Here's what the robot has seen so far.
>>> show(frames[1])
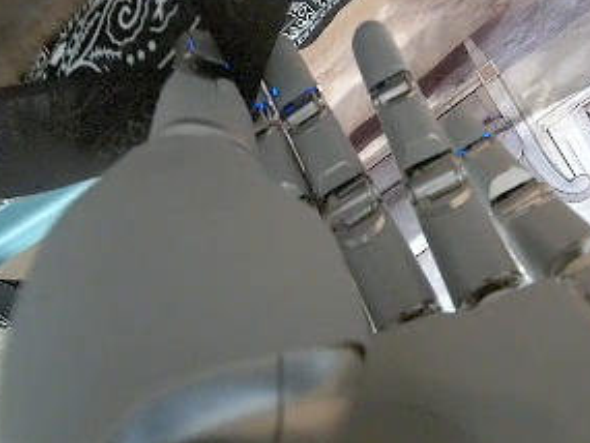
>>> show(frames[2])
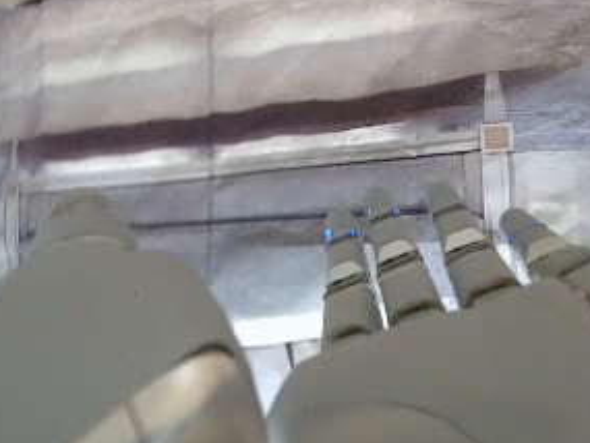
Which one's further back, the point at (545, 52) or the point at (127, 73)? In this photo, of the point at (545, 52) and the point at (127, 73), the more distant one is the point at (127, 73).
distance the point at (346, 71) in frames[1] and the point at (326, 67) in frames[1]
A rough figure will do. distance from the point at (346, 71) in frames[1] to the point at (326, 67) in frames[1] is roughly 39 mm
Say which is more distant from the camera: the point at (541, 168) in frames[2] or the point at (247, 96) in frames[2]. For the point at (541, 168) in frames[2] versus the point at (247, 96) in frames[2], the deeper object is the point at (247, 96) in frames[2].
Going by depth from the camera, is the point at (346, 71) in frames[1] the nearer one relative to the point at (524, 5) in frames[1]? nope
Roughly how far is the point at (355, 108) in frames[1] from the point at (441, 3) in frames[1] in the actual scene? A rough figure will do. A straight line from the point at (355, 108) in frames[1] to the point at (441, 3) in frames[1] would be 214 mm long.
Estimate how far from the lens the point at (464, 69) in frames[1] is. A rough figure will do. The camera depth at the point at (464, 69) in frames[1] is 713 mm.
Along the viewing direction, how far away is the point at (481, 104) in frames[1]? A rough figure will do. Looking through the camera, the point at (481, 104) in frames[1] is about 713 mm away.
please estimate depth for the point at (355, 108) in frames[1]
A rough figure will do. By my estimate, the point at (355, 108) in frames[1] is 816 mm from the camera.
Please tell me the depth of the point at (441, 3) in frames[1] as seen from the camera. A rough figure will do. The depth of the point at (441, 3) in frames[1] is 706 mm.
